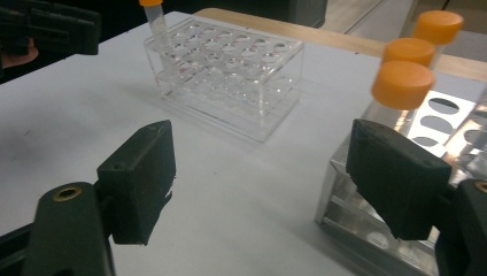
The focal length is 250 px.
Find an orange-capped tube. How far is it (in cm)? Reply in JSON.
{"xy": [408, 48], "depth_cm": 11.3}
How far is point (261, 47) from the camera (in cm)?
24.8
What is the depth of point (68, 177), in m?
0.24
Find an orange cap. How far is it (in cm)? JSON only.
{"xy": [404, 78], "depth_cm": 9.7}
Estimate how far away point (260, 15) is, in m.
1.37
